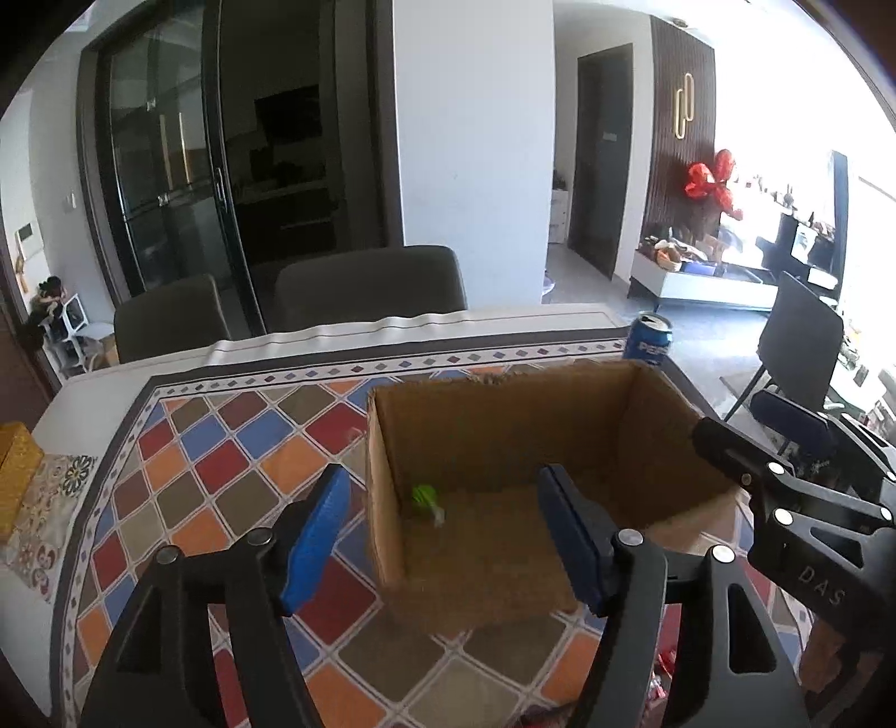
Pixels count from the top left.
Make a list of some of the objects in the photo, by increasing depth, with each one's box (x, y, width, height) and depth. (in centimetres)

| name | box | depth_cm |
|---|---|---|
| cardboard box | [367, 361, 372, 275] | 28.7 |
| small green object | [412, 484, 33, 43] | 30.1 |
| blue Pepsi can | [623, 312, 49, 54] | 38.1 |
| dark gray chair | [276, 245, 190, 85] | 61.7 |
| dark gray chair | [114, 274, 116, 89] | 62.3 |
| red balloon | [685, 162, 30, 37] | 158.9 |
| white cabinet | [548, 190, 22, 54] | 296.2 |

